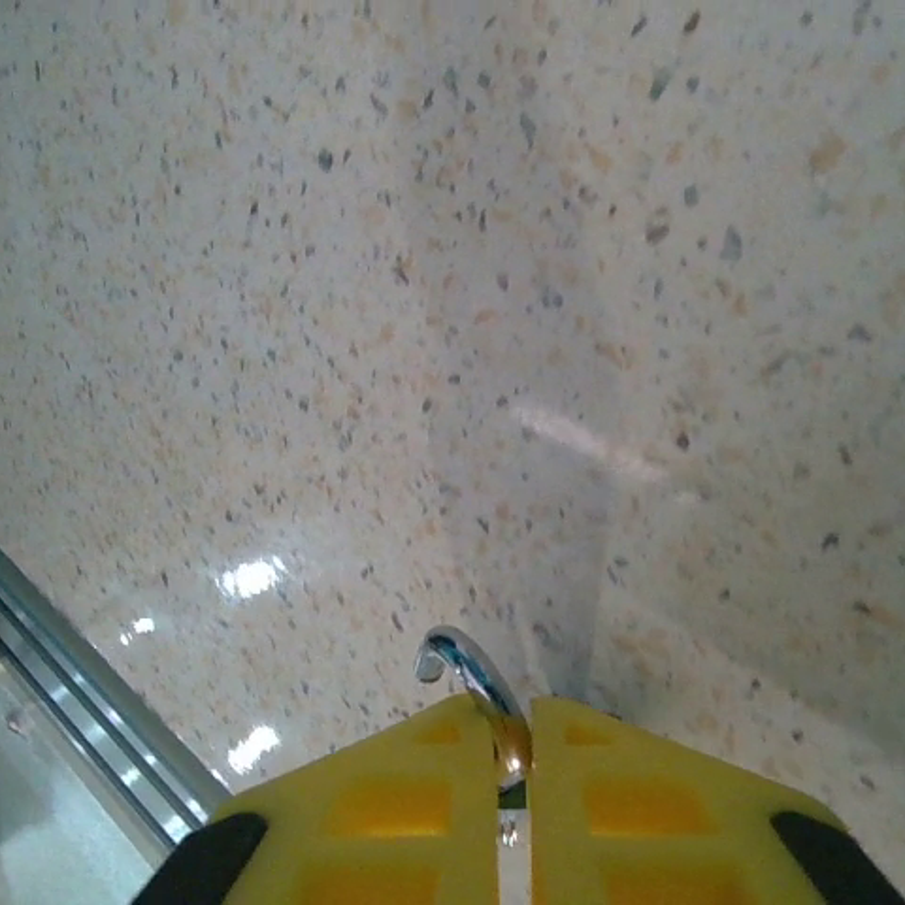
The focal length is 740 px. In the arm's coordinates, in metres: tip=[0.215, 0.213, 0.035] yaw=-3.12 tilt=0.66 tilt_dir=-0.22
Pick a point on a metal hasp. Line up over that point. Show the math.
Metal hasp: pixel (515, 755)
Going straight down, the gripper lands at: (622, 638)
Offset right in the picture ~ 0.005 m (measured in the arm's xy plane; from this camera angle, the point appears left of the landing spot)
Offset up in the picture ~ 0.004 m
Picture right, in the arm's axes = (cos(yaw), sin(yaw)) = (cos(-3.12), sin(-3.12)) = (-1.000, -0.022)
Picture up, in the arm's axes = (-sin(yaw), cos(yaw)) = (0.022, -1.000)
Move = offset right * picture right + offset up * picture up = 0.005 * (-1.000, -0.022) + 0.004 * (0.022, -1.000) = (-0.005, -0.004) m
Target = tip + move = (0.215, 0.213) + (-0.005, -0.004) = (0.210, 0.209) m
Length of the move = sqrt((-0.005)**2 + (-0.004)**2) = 0.006 m
Lined up before moving (within 0.02 m)? 0.006 < 0.02, so yes
